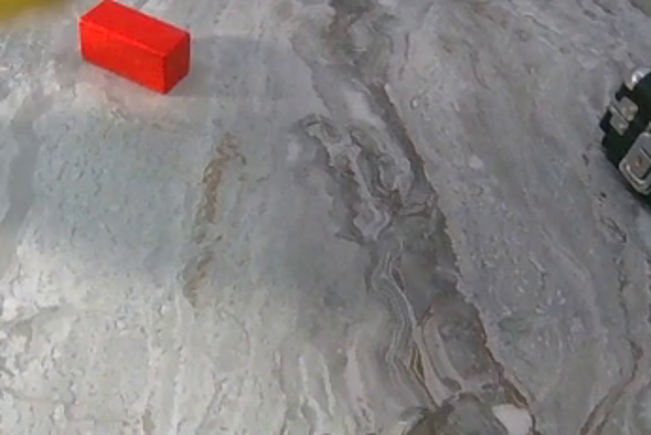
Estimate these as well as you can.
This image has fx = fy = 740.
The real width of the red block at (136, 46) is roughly 4 centimeters.
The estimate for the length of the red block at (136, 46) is 7 centimeters.
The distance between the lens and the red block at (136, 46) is 43 centimeters.
